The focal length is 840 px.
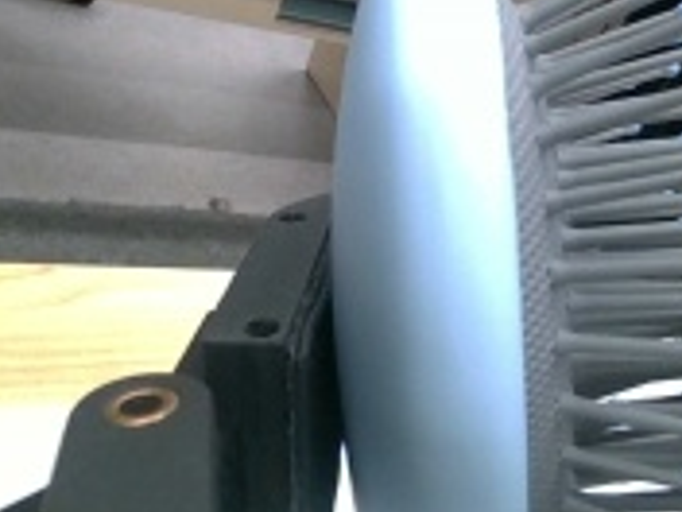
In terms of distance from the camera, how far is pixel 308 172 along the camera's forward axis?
1.729 m

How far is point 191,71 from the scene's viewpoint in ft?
6.268

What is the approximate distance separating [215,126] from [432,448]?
172.7 centimetres

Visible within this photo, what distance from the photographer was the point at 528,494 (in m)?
0.070

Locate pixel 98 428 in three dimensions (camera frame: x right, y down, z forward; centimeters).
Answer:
(-1.9, 1.4, 7.0)

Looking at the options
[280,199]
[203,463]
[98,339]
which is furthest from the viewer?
[280,199]

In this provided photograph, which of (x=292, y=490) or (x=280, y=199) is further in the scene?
(x=280, y=199)

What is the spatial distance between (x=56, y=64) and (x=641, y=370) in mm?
1805

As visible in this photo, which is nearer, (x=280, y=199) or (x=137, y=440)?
(x=137, y=440)

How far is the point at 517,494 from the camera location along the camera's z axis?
7.0cm

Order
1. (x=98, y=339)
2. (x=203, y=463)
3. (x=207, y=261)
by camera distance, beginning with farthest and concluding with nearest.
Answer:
(x=207, y=261) → (x=98, y=339) → (x=203, y=463)

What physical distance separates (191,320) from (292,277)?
28.6cm

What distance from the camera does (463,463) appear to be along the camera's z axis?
0.070 m

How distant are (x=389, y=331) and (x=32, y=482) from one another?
0.743 ft

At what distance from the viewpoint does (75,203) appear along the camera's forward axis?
1.421 meters

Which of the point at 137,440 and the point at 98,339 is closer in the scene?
the point at 137,440

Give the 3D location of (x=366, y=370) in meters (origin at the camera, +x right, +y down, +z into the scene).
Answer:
(0.003, 0.010, 0.076)

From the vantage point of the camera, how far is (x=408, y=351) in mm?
72

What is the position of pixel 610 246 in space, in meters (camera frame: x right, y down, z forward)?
(0.028, -0.001, 0.084)

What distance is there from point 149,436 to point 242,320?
1.6 centimetres

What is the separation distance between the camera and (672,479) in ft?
0.248

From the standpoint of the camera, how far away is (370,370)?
0.075m

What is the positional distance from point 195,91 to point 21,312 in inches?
61.09
